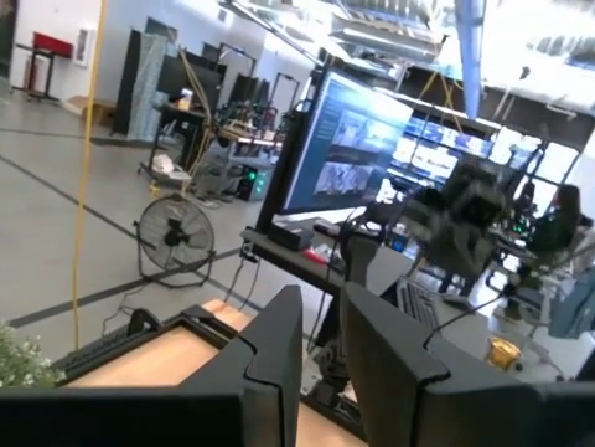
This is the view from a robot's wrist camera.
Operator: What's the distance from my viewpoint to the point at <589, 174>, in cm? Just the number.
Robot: 460.7
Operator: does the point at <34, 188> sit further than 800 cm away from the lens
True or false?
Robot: false
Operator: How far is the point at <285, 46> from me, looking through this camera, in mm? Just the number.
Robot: 5590
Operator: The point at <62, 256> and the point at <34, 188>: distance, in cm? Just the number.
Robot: 129.4
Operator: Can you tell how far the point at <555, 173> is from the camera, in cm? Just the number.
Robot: 474.7
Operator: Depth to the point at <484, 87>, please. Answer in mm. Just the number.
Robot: 4987
